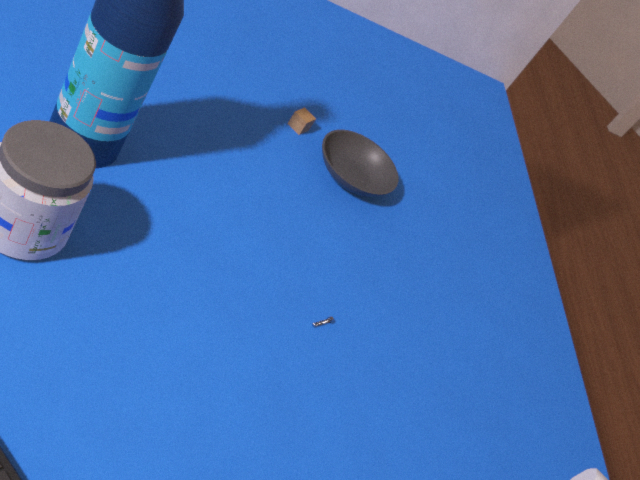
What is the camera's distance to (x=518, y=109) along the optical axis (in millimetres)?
3187

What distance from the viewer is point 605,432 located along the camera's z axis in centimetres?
223.0

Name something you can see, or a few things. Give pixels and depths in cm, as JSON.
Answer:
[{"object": "bowl", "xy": [358, 163], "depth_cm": 110.3}, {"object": "cube", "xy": [301, 121], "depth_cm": 107.9}]

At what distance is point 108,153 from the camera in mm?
872

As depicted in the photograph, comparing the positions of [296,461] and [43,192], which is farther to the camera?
[296,461]

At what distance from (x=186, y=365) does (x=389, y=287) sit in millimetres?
291

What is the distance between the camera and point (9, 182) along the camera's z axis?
706 mm

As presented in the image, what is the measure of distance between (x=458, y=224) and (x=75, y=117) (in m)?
0.521

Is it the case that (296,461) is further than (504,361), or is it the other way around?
(504,361)

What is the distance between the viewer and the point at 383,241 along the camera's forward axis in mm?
1032

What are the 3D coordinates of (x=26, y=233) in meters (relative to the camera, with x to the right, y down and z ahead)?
(-0.248, -0.005, 0.734)

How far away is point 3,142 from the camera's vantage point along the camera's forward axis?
2.323ft

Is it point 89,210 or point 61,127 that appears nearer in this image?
point 61,127

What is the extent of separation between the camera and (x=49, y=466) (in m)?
0.657

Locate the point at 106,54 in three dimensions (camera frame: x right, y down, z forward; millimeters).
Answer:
(-192, -167, 781)

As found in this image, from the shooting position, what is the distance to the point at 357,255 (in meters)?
0.992

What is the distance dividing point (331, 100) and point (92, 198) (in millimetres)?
429

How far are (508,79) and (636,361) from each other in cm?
134.9
